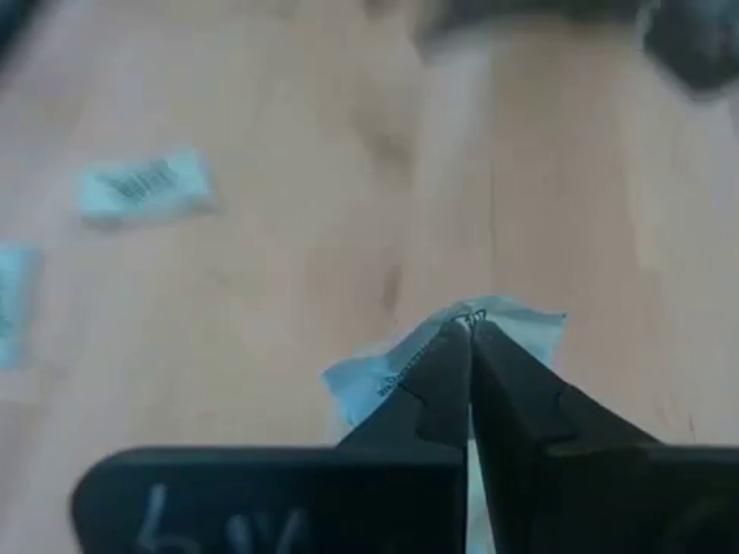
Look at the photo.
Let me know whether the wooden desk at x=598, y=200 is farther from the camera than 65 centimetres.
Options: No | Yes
No
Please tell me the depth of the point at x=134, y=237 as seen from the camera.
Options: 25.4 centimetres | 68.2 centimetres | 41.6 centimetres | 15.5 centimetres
25.4 centimetres
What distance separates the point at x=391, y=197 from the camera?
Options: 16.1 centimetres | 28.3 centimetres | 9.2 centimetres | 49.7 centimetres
28.3 centimetres
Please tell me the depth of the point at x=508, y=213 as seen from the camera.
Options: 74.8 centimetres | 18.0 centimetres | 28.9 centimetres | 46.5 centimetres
28.9 centimetres
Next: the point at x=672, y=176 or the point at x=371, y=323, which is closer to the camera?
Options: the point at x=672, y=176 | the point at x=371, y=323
the point at x=371, y=323
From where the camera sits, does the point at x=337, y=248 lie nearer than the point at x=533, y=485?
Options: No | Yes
No
